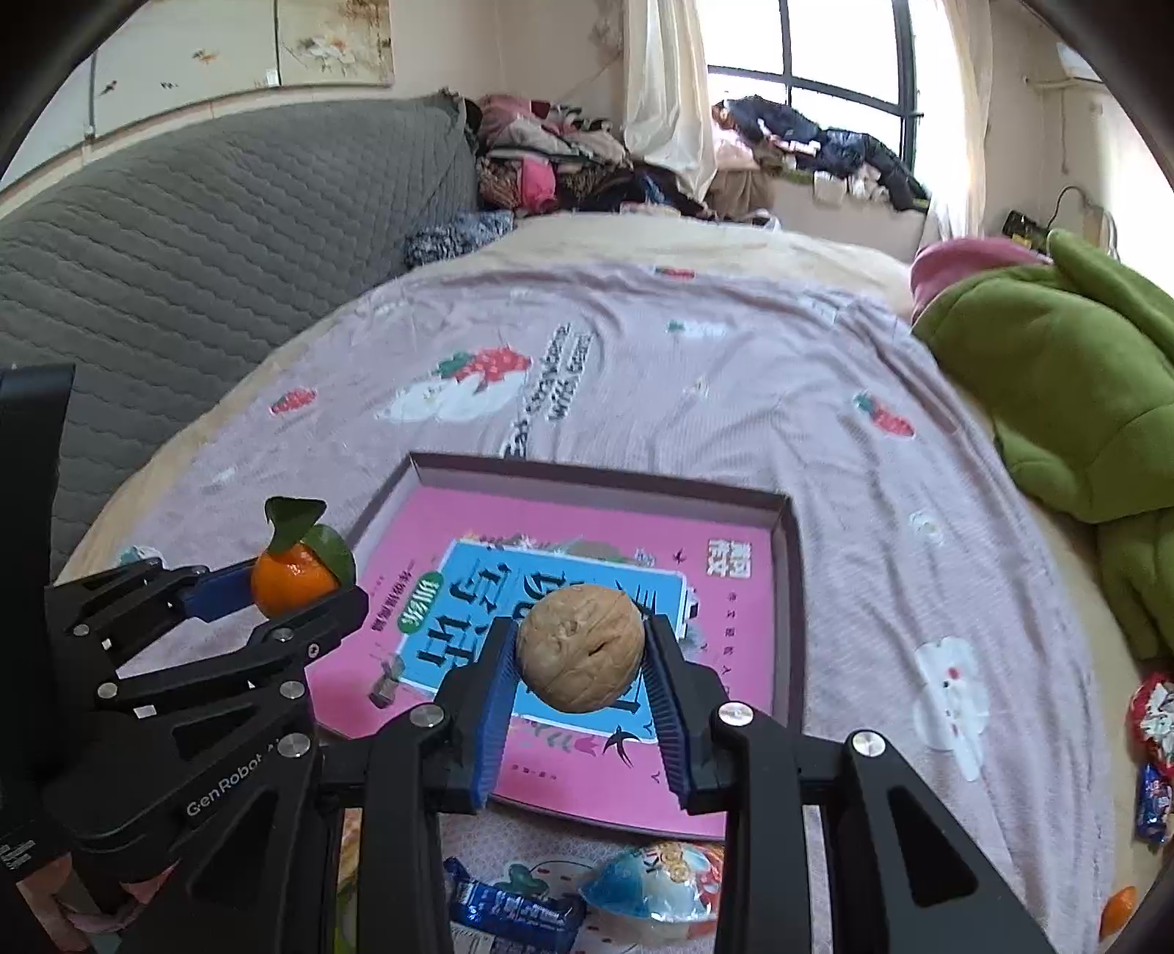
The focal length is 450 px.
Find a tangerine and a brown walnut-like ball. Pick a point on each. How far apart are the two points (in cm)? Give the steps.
Tangerine: at (291, 577), depth: about 13.4 cm
Brown walnut-like ball: at (580, 641), depth: about 10.0 cm
Offset in the image plane: about 10.3 cm
Depth offset = 13.4 - 10.0 = 3.4 cm
Total distance = sqrt(offset in the image plane^2 + depth offset^2) = sqrt(10.3^2 + 3.4^2) = 10.8 cm
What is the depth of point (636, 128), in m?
1.557
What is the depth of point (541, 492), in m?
0.338
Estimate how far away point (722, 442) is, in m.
0.377
